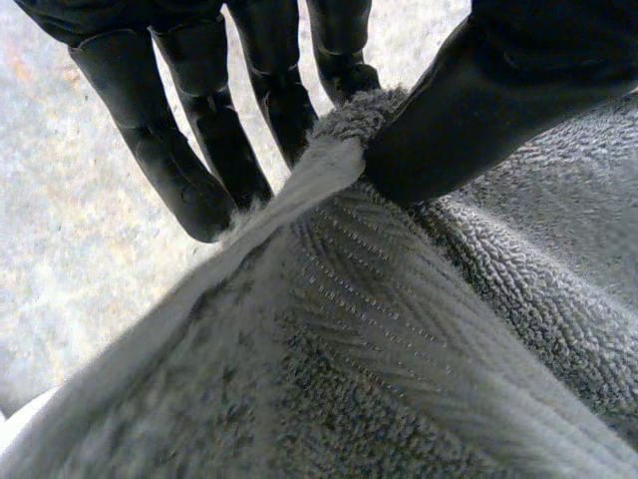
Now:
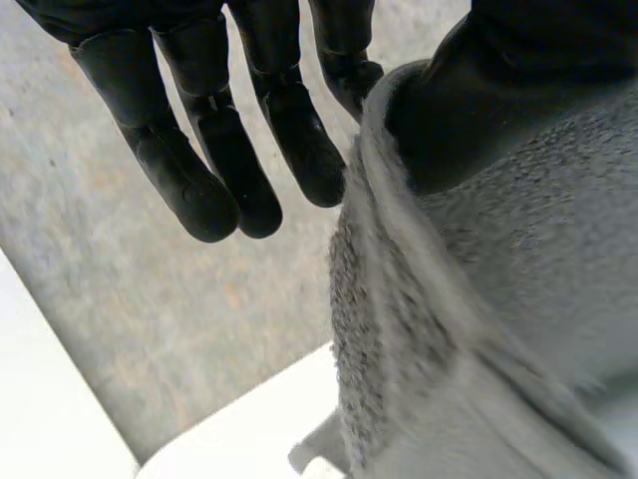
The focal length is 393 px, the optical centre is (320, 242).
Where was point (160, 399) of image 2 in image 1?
[33, 352]
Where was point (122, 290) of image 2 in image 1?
out of view
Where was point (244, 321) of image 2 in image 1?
[130, 278]
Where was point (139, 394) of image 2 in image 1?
[7, 346]
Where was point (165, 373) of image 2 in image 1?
[40, 326]
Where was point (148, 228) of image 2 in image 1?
[21, 171]
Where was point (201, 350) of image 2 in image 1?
[82, 305]
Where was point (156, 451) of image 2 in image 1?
[26, 403]
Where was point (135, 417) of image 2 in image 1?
[2, 369]
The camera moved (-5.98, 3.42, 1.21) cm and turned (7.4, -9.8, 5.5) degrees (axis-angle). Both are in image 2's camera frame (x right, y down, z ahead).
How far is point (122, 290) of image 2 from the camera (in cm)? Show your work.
In image 1: out of view, so can't triangulate
Depth ≈ 61.0 cm
